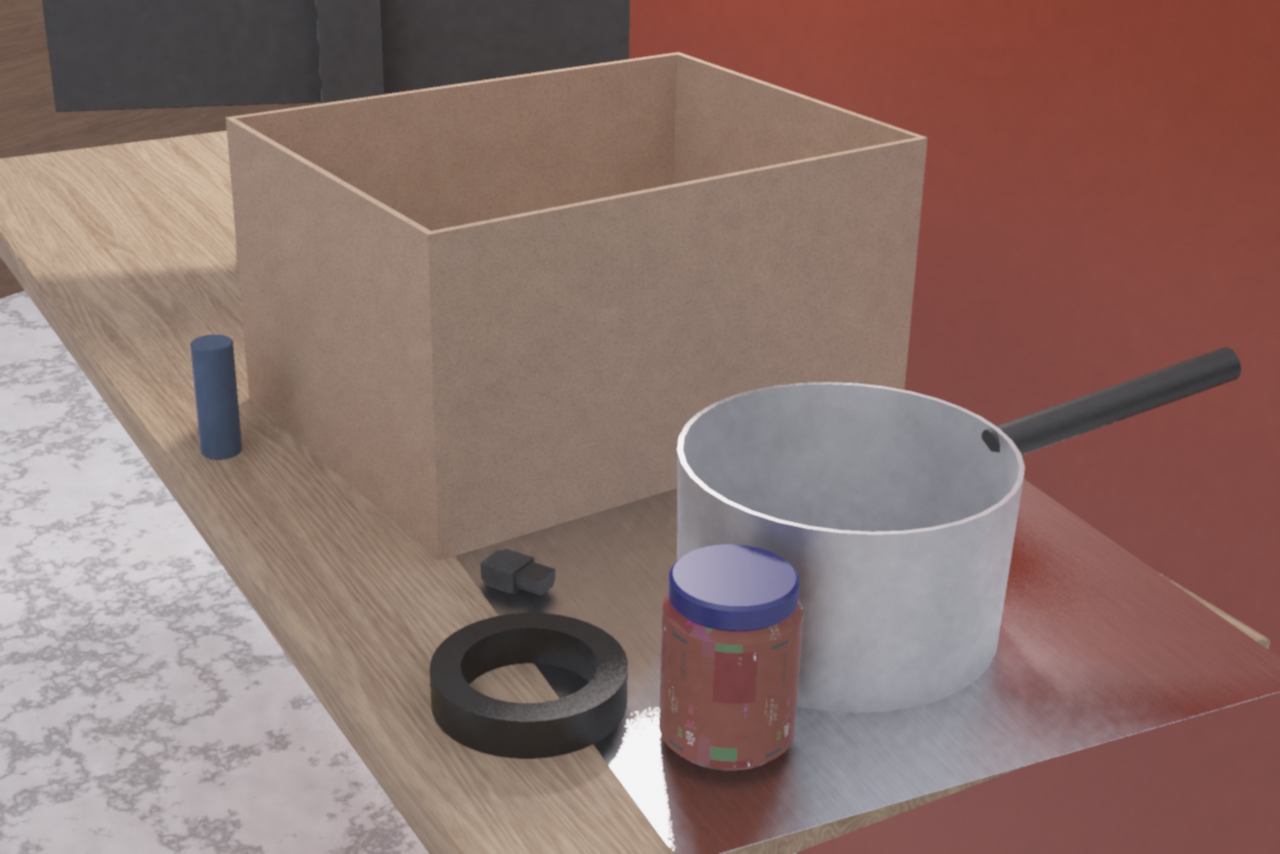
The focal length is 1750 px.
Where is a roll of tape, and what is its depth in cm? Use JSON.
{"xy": [529, 720], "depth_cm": 92.2}
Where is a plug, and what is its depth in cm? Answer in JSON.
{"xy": [516, 573], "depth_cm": 108.2}
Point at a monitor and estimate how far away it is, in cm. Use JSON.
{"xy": [311, 48], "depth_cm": 157.0}
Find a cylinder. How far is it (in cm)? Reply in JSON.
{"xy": [216, 396], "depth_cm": 122.6}
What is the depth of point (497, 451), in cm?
111.7
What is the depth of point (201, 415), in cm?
123.5
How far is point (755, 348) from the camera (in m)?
1.216
